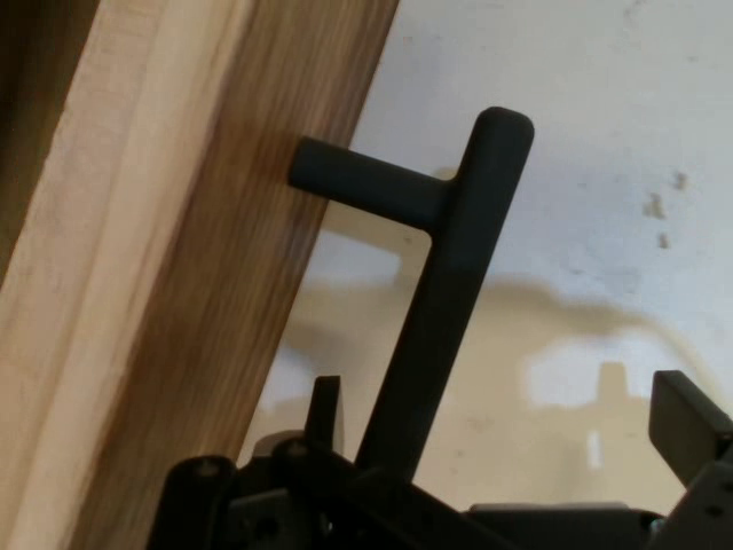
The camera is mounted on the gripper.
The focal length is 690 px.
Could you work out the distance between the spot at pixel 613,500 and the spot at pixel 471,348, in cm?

Roughly 6.5cm.

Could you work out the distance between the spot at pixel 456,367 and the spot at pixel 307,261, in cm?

Roughly 6.3cm.

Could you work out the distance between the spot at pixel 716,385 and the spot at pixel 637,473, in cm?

Roughly 3.8cm.

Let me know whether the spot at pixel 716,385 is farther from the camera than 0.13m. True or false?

True.

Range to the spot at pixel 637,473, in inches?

Roughly 8.8in.

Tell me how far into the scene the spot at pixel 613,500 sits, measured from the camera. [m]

Roughly 0.225m.

